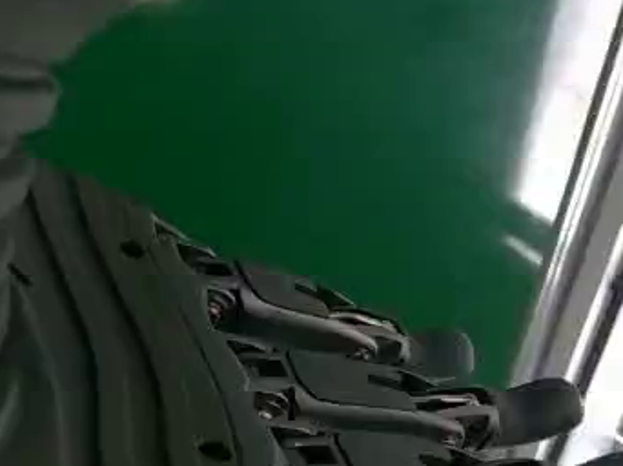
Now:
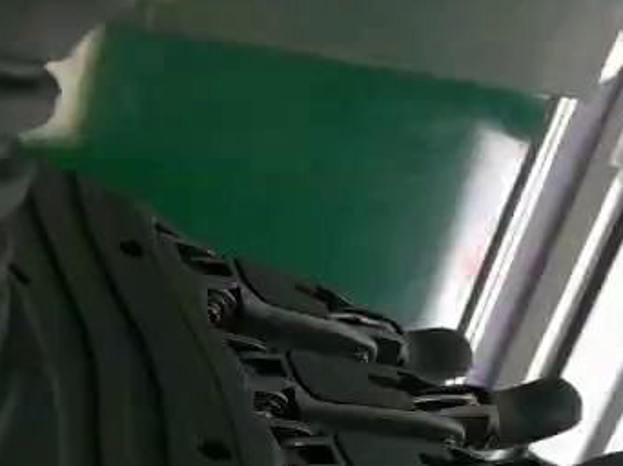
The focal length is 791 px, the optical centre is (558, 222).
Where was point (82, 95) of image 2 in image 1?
out of view
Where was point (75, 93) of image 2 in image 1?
out of view
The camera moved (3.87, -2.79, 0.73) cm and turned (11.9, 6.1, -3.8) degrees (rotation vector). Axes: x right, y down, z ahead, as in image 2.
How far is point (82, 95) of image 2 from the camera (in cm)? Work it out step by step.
In image 1: out of view, so can't triangulate
Estimated depth ≈ 42.5 cm
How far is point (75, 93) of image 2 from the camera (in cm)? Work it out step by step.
In image 1: out of view, so can't triangulate
Estimated depth ≈ 42.1 cm
